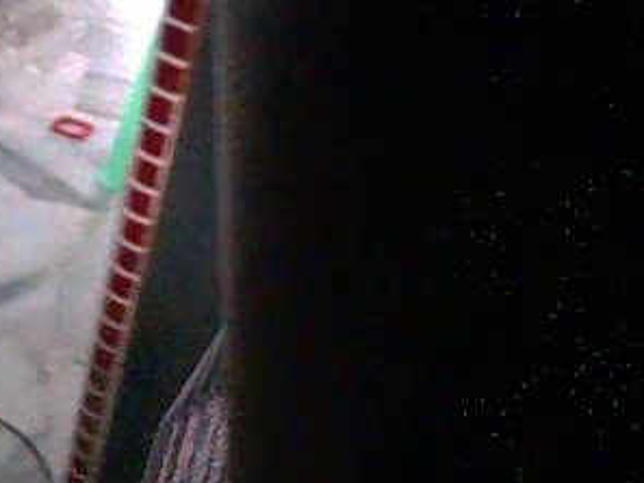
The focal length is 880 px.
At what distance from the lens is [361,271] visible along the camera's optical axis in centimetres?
5.4

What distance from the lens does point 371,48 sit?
50 mm

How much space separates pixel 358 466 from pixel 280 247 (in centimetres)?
1.6

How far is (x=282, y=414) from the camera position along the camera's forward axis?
58 millimetres

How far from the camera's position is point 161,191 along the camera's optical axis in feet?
1.392

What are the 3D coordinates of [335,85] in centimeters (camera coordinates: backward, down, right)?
(-5.0, -0.9, 0.1)

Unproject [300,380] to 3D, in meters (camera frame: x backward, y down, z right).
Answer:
(-0.057, 0.009, -0.001)

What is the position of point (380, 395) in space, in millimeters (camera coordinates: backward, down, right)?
(-57, 10, 4)

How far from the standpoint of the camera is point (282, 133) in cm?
5.1

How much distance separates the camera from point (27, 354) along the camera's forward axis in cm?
112.4

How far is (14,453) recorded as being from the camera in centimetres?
100.2

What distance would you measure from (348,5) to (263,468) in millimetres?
30

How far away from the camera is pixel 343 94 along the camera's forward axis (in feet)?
0.166

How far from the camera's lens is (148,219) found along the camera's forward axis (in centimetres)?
43.4
